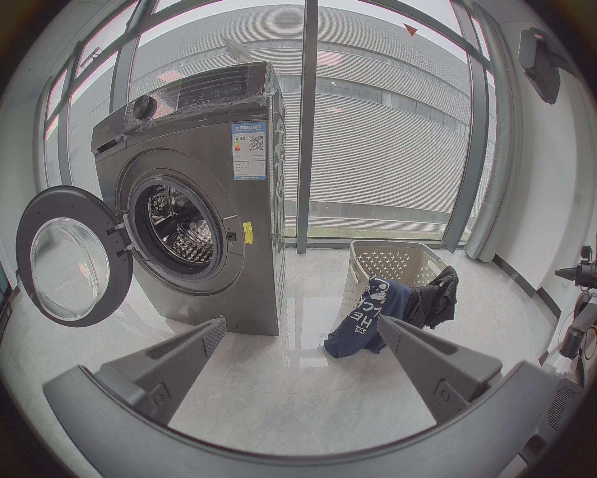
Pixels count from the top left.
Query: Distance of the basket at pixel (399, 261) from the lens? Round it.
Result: 66 centimetres
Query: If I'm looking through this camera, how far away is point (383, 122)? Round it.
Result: 88 centimetres
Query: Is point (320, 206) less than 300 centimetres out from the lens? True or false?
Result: true
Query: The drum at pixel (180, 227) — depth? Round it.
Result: 66 centimetres
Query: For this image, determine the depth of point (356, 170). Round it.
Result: 105 centimetres
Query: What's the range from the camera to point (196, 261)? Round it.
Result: 52 centimetres
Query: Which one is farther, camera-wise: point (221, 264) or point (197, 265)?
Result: point (197, 265)
